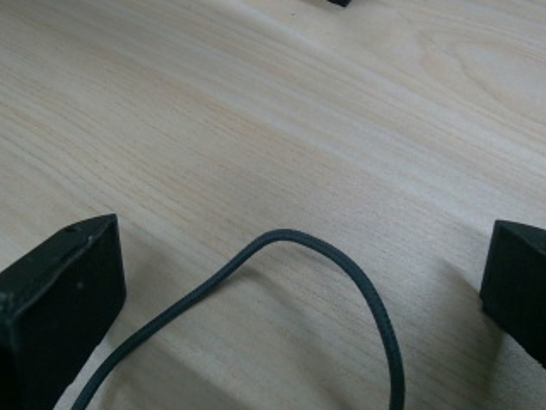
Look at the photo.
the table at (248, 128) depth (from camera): 12 centimetres.
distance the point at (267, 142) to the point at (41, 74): 9 centimetres.
